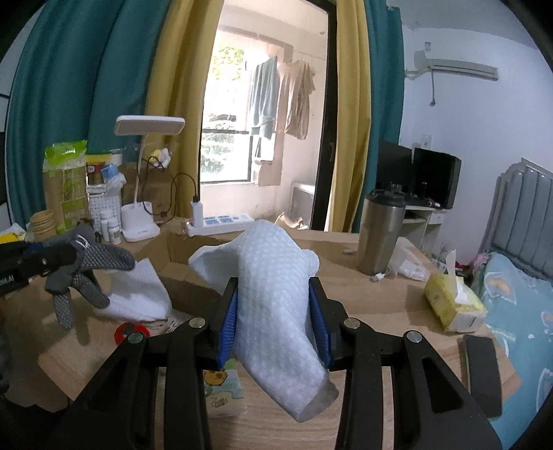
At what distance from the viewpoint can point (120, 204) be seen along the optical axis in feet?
1.562

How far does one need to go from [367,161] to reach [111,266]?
1179 millimetres

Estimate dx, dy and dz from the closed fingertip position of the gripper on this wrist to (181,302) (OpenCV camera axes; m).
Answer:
(-0.129, 0.070, 0.135)

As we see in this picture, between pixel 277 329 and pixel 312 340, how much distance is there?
0.018 m

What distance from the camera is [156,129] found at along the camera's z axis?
35.9cm

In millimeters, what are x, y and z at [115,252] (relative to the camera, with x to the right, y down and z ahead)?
(-151, 25, 162)

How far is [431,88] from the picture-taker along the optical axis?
52.99 inches

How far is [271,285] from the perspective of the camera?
103 mm

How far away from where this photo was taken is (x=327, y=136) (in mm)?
1227

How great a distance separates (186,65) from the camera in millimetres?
546

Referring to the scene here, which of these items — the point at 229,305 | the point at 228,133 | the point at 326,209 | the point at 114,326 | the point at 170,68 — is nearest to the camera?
the point at 229,305

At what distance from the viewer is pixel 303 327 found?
92mm

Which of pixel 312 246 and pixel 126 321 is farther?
pixel 312 246

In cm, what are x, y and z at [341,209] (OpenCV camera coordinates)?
(35.4, -8.7, 107.3)

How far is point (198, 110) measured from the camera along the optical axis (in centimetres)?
60.9

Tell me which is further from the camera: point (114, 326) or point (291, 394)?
point (114, 326)

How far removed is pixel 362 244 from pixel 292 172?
246.2cm

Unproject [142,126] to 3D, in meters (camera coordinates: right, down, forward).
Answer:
(-0.256, -0.196, 0.327)

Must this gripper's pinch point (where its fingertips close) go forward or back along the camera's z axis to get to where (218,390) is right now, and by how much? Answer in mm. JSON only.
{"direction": "forward", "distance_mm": 23}

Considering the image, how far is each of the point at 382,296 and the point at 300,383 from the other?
33.1cm

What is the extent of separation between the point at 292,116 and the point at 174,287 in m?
1.766

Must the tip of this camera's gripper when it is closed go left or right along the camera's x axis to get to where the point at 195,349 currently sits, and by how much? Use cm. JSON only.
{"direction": "left", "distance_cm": 3.0}

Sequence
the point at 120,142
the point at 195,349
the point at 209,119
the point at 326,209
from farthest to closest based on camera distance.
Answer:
the point at 209,119
the point at 326,209
the point at 120,142
the point at 195,349

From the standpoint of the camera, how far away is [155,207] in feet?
1.890

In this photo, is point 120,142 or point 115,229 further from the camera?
point 120,142

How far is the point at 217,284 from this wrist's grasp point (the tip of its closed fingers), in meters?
0.038
